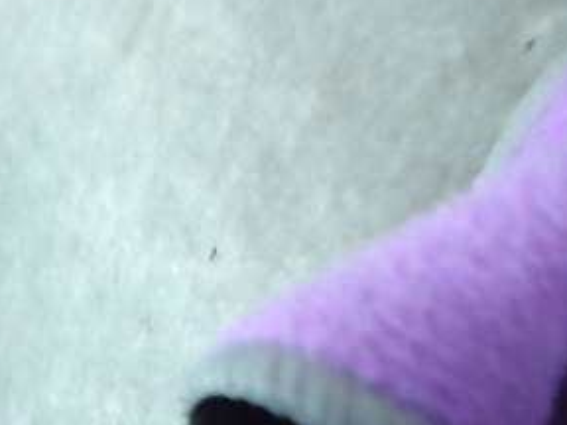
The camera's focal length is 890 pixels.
How far from the spot at pixel (420, 52) is the spot at pixel (48, 353) in cm?
Answer:
20.8 centimeters
From where this photo was taken, how far away is the spot at pixel (243, 26) in cm?
Answer:
27.8 centimeters
Give me the range from the camera to the spot at pixel (418, 359). I need it in cm.
Answer:
8.3 centimeters
The spot at pixel (229, 296) closer than the spot at pixel (48, 353)?
Answer:
yes
In this image, is the spot at pixel (38, 34) over 20 centimeters away from the camera?
Answer:
yes
